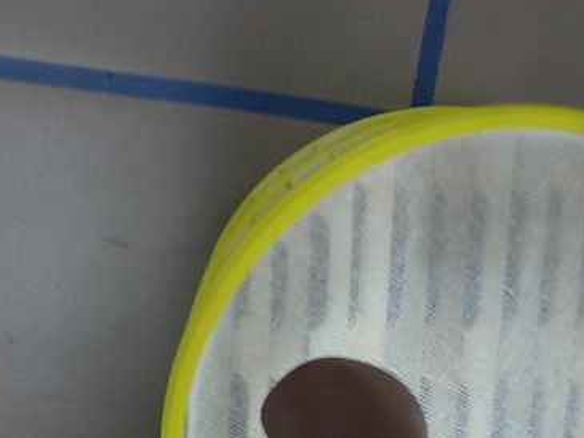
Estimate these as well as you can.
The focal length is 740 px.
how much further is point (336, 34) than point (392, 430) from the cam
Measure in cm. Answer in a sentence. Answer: The depth gap between point (392, 430) and the farther point (336, 34) is 19.9 centimetres.
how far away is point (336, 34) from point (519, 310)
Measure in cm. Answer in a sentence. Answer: As the crow flies, point (519, 310) to point (336, 34) is 14.8 centimetres.
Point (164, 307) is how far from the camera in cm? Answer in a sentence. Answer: From the lens, point (164, 307) is about 35.0 centimetres away.
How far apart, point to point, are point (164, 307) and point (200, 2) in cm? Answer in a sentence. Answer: The real-world distance between point (164, 307) and point (200, 2) is approximately 14.0 centimetres.
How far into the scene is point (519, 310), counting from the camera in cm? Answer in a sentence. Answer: Point (519, 310) is at a depth of 26.7 centimetres.
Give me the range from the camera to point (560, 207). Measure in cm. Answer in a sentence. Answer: The image puts point (560, 207) at a depth of 26.1 centimetres.
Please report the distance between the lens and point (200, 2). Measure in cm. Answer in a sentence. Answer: From the lens, point (200, 2) is about 33.2 centimetres away.
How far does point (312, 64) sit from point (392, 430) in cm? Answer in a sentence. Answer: As the crow flies, point (392, 430) to point (312, 64) is 22.8 centimetres.
